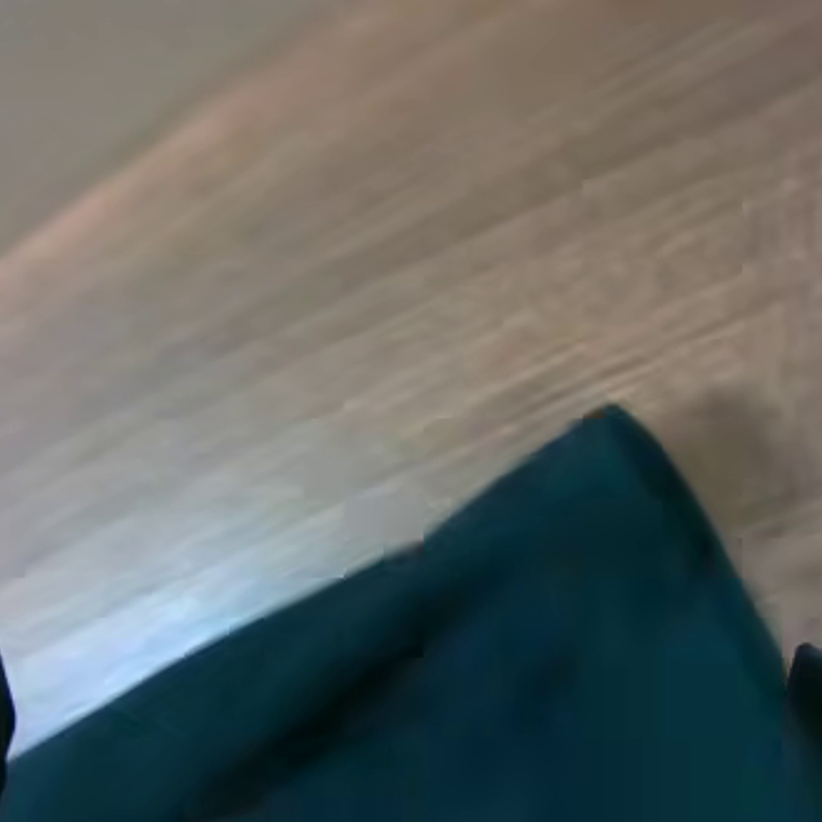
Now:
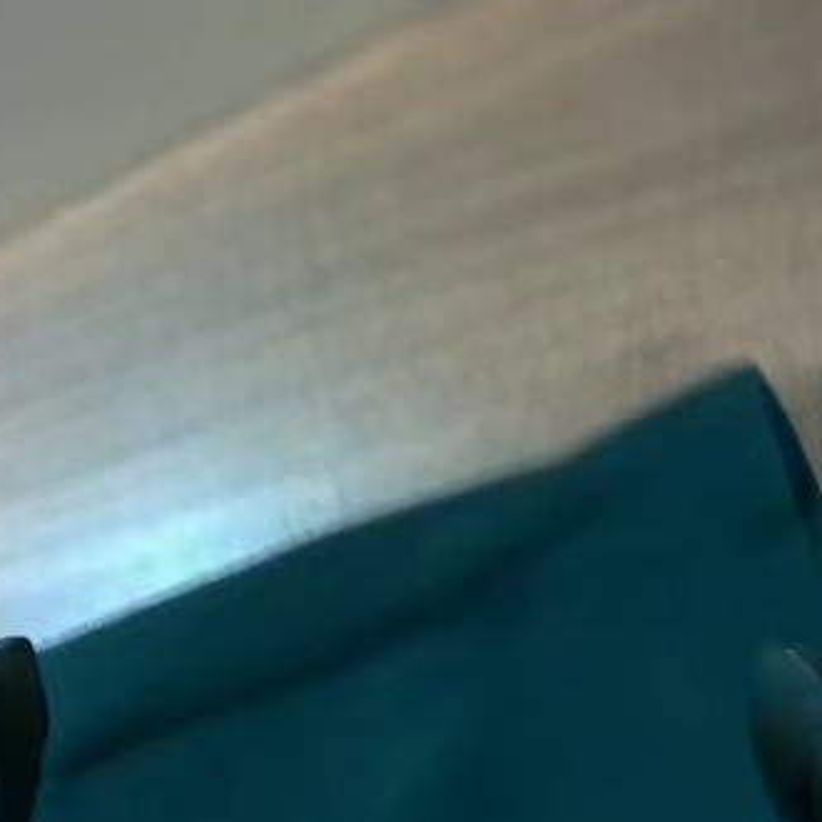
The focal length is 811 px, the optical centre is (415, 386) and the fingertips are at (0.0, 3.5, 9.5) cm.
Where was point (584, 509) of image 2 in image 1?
[470, 587]
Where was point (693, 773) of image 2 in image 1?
out of view
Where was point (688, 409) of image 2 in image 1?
[555, 465]
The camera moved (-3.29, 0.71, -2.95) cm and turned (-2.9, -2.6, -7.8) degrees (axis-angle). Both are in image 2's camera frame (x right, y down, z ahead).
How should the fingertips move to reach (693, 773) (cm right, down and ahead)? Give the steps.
Match in image 1: out of view, so can't triangulate
Estimated depth ≈ 19.6 cm
Right of the camera = (x − centre x) × depth / focal length = (693 − 415) × 19.6 / 811 = 6.7 cm
Down from the camera = (y − centre y) × depth / focal length = (773 − 386) × 19.6 / 811 = 9.4 cm
Offset = (right, down, depth) − fingertips = (6.7, 9.4, 19.6) − (0.0, 3.5, 9.5) = (6.7, 5.9, 10.1) cm
Is that point where the fingertips would close? no
